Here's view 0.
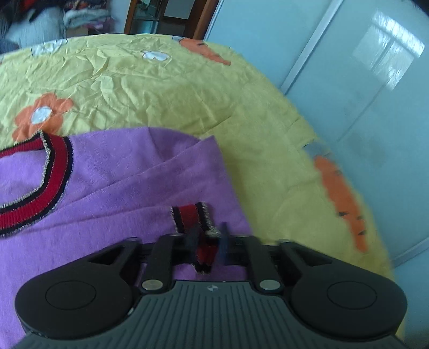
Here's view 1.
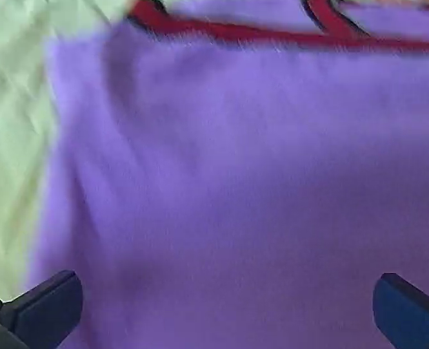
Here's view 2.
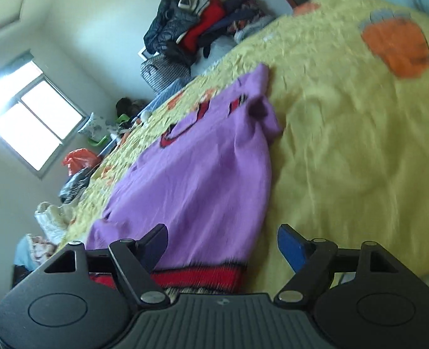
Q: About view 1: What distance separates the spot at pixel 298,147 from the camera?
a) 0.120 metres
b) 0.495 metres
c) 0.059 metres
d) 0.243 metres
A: d
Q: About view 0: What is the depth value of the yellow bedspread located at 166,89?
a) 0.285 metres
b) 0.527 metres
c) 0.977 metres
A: a
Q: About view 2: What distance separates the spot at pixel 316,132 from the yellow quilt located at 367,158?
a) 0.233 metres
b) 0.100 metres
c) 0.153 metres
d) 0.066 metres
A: d
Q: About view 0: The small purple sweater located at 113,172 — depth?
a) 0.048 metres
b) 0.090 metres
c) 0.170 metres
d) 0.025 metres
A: c
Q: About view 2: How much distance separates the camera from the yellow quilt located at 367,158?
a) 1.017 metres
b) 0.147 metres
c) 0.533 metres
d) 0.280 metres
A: b
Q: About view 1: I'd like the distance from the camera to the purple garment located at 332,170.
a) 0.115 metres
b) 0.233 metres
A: b
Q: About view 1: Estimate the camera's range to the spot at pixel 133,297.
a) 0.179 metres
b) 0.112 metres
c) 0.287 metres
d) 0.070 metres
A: a
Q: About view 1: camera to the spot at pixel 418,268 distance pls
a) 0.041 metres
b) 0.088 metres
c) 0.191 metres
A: c
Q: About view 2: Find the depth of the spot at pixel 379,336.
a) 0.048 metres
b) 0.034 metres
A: b
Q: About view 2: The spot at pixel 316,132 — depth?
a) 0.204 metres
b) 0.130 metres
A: a
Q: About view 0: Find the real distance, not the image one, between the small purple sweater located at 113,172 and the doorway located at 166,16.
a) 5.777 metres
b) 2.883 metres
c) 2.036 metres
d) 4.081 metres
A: d
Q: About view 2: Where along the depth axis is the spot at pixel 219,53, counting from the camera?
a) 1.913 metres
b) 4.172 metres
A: a
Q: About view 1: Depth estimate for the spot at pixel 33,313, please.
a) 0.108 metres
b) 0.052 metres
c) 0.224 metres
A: a
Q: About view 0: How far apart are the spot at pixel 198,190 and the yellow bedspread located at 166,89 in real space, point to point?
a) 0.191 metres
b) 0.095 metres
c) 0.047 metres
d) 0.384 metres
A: a
